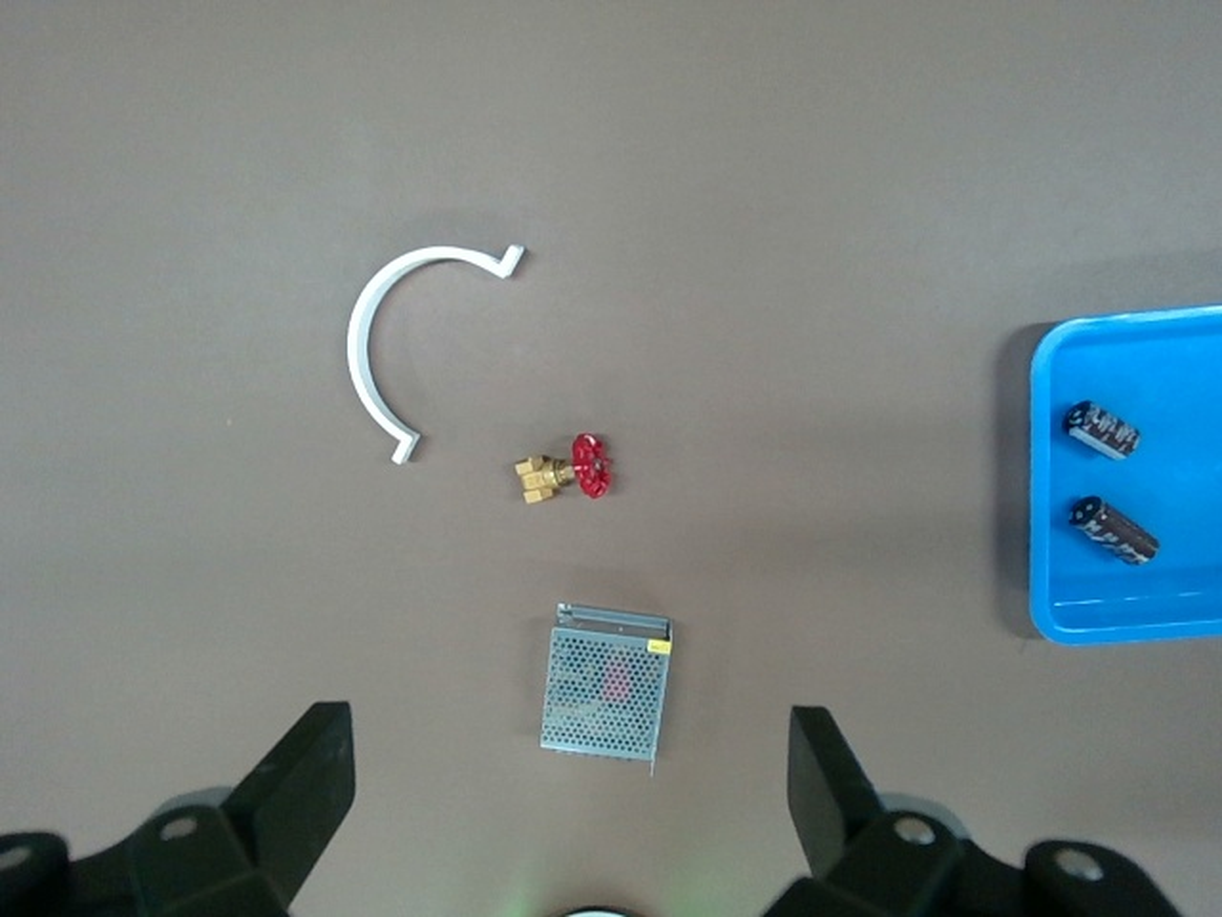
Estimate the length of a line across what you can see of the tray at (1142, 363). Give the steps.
True size: about 26.3 cm
Edge pixels: (1125, 314), (1125, 640)
Apparent size = 640 - 314 = 326 px
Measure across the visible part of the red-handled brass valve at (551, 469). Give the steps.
True size: about 7.5 cm
Edge pixels: (518, 472), (609, 464)
Apparent size = sqrt((609 - 518)^2 + (472 - 464)^2) = 91 px
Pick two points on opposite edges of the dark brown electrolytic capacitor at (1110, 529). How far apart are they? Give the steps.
True size: about 7.3 cm
Edge pixels: (1076, 505), (1152, 559)
Apparent size = sqrt((1152 - 1076)^2 + (559 - 505)^2) = 93 px
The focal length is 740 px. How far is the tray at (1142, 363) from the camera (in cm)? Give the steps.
Depth = focal length * true size / apparent size = 740 * 26.3 / 326 = 59.7 cm
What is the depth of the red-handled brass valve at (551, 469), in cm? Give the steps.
Depth = focal length * true size / apparent size = 740 * 7.5 / 91 = 61.0 cm
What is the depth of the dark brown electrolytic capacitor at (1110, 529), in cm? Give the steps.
Depth = focal length * true size / apparent size = 740 * 7.3 / 93 = 58.1 cm
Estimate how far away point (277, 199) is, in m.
0.593
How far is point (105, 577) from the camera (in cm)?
65.5
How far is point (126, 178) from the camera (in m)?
0.594
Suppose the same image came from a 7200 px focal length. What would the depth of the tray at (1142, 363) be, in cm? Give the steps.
Depth = focal length * true size / apparent size = 7200 * 26.3 / 326 = 580.9 cm
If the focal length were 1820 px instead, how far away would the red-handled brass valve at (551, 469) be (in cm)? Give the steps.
Depth = focal length * true size / apparent size = 1820 * 7.5 / 91 = 150.0 cm
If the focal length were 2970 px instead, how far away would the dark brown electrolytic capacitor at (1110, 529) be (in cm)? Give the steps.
Depth = focal length * true size / apparent size = 2970 * 7.3 / 93 = 233.1 cm
